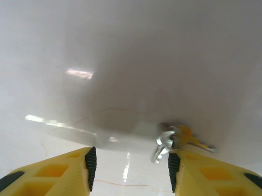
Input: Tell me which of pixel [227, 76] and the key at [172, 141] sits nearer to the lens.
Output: pixel [227, 76]
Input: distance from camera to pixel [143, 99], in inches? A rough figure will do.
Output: 3
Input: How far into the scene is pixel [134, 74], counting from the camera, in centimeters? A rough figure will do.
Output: 7
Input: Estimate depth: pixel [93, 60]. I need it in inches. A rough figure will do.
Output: 3
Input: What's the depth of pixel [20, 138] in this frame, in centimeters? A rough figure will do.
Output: 11
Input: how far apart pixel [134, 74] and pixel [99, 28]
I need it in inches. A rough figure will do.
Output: 1
